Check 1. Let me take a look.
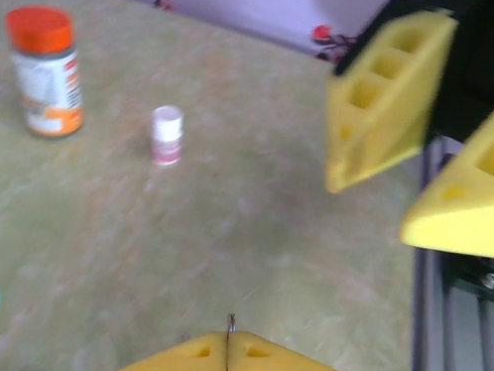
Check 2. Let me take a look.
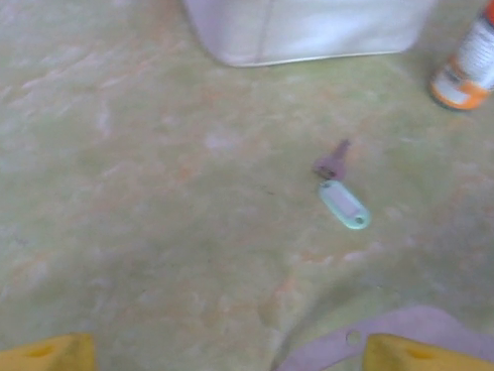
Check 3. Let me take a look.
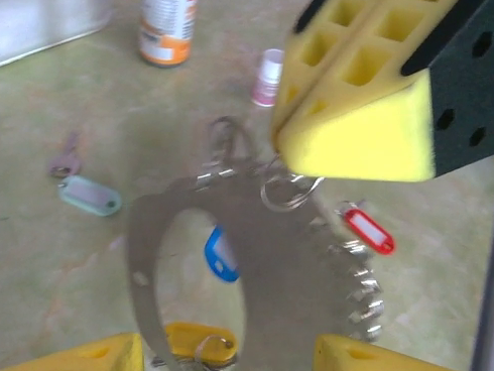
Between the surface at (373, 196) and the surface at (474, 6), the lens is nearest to the surface at (474, 6).
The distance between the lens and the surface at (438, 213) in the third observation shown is 0.37 m.
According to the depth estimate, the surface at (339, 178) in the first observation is 0.13 m from the camera.
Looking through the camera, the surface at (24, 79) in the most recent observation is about 0.36 m away.
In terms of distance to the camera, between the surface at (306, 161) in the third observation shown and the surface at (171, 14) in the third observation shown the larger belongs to the surface at (171, 14) in the third observation shown.
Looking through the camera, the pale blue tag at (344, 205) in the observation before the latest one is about 0.33 m away.
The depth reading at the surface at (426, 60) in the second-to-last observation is 0.46 m.
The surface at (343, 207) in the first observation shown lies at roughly 0.39 m from the camera.
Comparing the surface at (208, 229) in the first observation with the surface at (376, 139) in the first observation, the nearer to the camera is the surface at (376, 139) in the first observation.
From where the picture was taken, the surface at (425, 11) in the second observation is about 0.42 m away.
